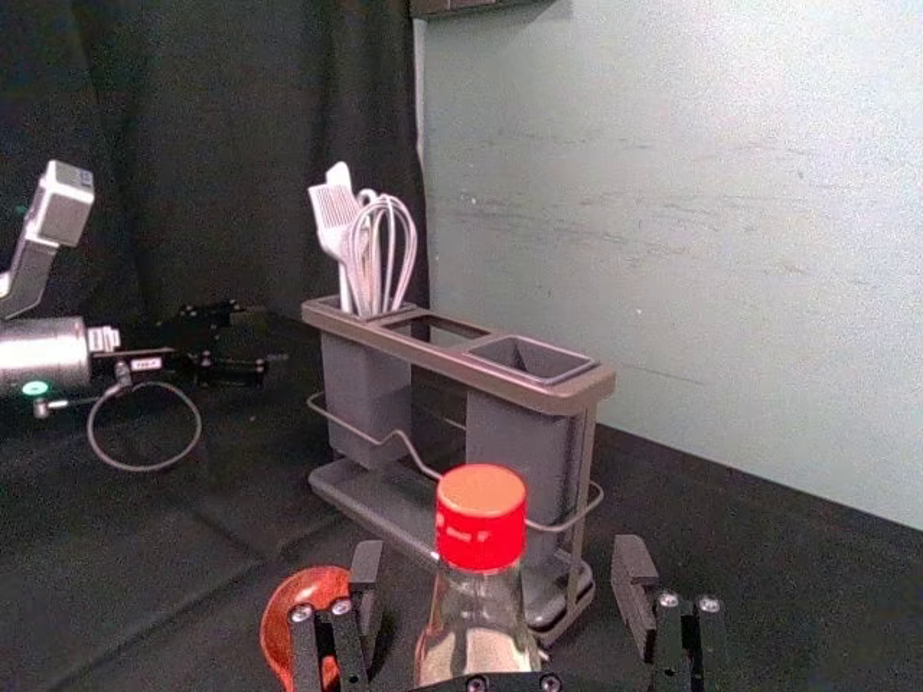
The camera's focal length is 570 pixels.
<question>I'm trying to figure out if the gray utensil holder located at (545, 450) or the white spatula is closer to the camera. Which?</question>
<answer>The gray utensil holder</answer>
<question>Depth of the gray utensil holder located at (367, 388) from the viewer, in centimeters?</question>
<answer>About 40.5cm</answer>
